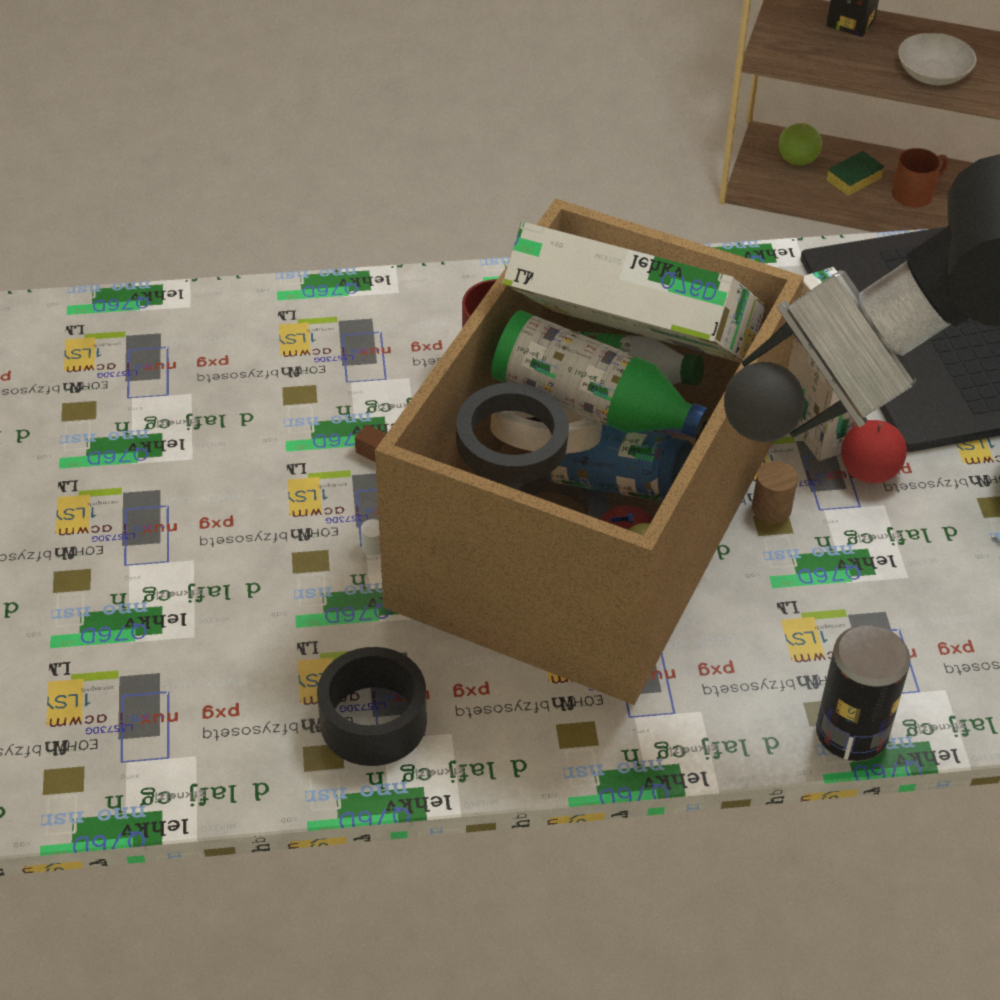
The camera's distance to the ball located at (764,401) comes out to 157 cm.
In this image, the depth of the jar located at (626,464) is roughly 183 cm.
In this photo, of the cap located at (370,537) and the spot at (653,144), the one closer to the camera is the cap located at (370,537).
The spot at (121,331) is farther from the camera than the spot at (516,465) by 37 cm.
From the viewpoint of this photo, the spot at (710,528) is 182 cm away.
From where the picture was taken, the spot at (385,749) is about 170 cm away.
